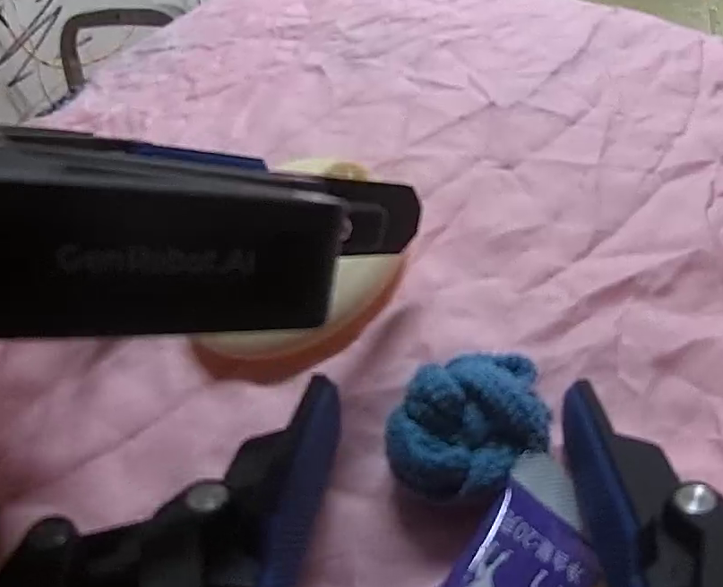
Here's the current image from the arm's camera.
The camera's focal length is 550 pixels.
Input: Work out how far the spot at 576,557 is from the camera's viewpoint. Report lengths in centimetres. Roughly is fine.
Output: 9
Input: How much is the distance from the spot at 326,310 to the spot at 268,472, in centimetres? Roughly is fine.
Output: 3
Input: Not the pixel distance, the real one: how far is the spot at 576,557 from the spot at 199,315, in centimetres? Roughly is fine.
Output: 8
